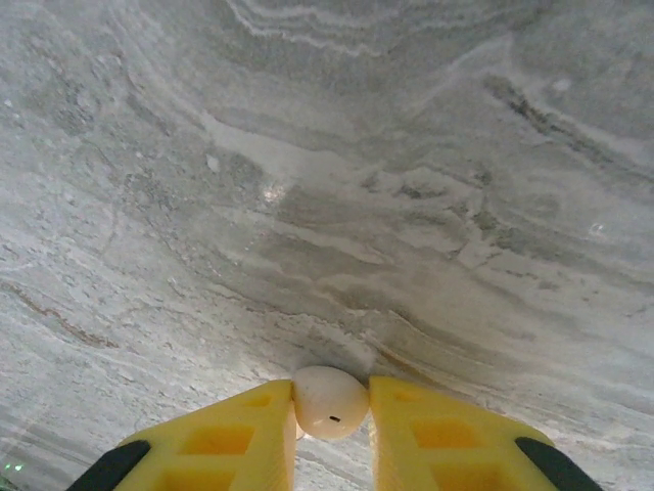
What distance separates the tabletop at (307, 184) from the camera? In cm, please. 6.7 centimeters
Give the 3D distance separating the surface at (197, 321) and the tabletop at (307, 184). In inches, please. 2.0 inches
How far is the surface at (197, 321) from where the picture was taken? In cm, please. 9.7 centimeters
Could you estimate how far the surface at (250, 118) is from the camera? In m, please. 0.063 meters
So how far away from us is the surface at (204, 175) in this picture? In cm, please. 7.1 centimeters
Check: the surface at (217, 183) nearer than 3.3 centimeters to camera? no
